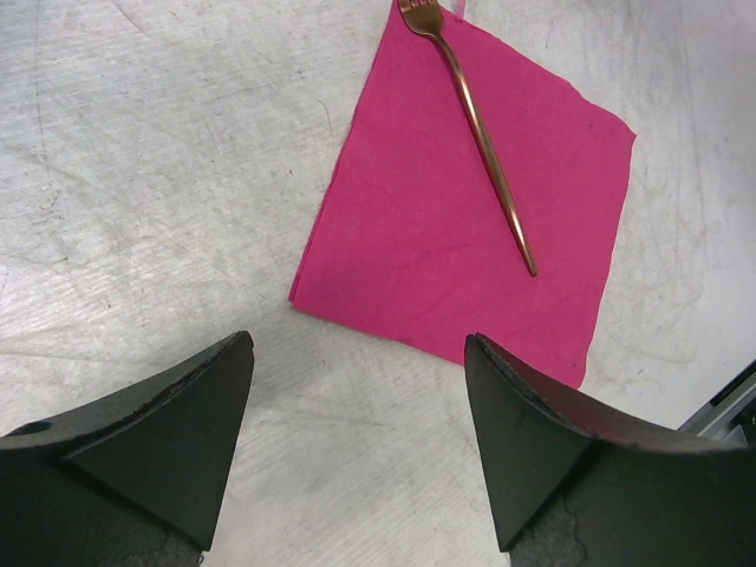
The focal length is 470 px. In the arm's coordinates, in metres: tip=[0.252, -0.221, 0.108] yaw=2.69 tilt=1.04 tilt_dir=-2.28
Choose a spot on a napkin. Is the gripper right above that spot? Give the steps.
Napkin: pixel (414, 262)
Where the gripper would land: (295, 339)
Offset right in the image ≈ 0.065 m
Offset up in the image ≈ 0.043 m
Image right, in the arm's axes = (cos(yaw), sin(yaw)) = (cos(2.69), sin(2.69)) = (-0.900, 0.436)
Image up, in the arm's axes = (-sin(yaw), cos(yaw)) = (-0.436, -0.900)
Move = offset right · image right + offset up · image up = 0.065 · (-0.900, 0.436) + 0.043 · (-0.436, -0.900) = (-0.077, -0.010) m
Target = tip + move = (0.252, -0.221) + (-0.077, -0.010) = (0.175, -0.231) m
Distance to move = √((-0.077)² + (-0.010)²) = 0.078 m
Lined up (within 0.02 m)? 0.078 ≥ 0.02, so no
